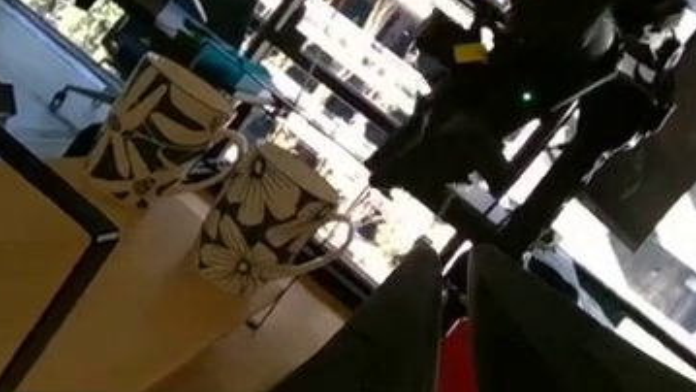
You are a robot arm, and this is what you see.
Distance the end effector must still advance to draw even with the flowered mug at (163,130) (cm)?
Estimated 36.1 centimeters.
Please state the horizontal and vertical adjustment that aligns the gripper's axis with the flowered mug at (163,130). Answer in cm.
Go 18.6 centimeters to the left and 8.7 centimeters down.
